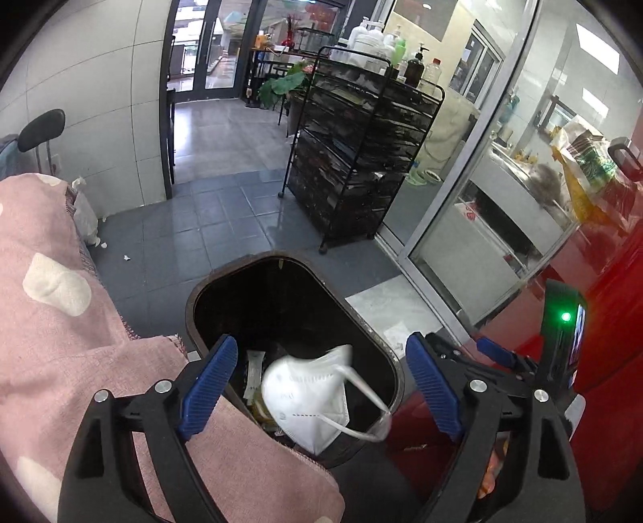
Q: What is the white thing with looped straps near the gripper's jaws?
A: A face mask
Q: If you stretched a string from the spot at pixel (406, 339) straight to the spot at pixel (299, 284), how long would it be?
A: ~73.1 cm
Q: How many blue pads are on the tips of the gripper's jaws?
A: There are two blue pads, one on each jaw.
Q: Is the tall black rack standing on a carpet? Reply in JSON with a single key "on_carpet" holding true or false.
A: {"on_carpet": false}
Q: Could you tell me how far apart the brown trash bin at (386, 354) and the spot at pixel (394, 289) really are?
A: ~84.6 cm
